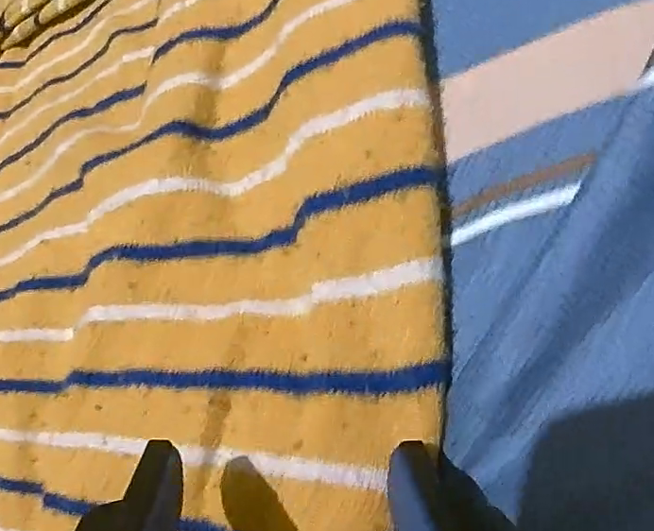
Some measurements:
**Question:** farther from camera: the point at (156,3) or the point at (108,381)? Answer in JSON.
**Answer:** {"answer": "point at (156,3)"}

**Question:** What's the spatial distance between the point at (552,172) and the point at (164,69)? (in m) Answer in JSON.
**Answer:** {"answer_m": 0.139}

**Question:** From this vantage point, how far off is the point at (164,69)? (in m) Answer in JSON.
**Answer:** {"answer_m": 0.196}

